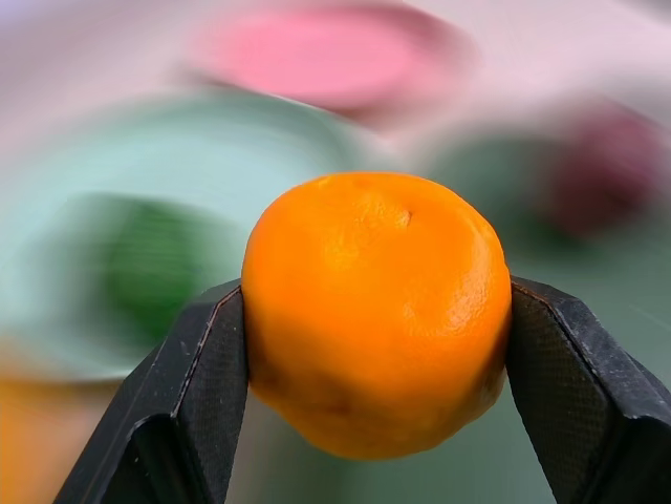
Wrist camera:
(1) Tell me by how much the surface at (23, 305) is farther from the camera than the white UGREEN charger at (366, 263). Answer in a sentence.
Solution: I don't see the white UGREEN charger anywhere in the frame.
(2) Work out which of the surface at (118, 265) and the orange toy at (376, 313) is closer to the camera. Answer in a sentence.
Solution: For the surface at (118, 265) versus the orange toy at (376, 313), closer to the camera is the orange toy at (376, 313).
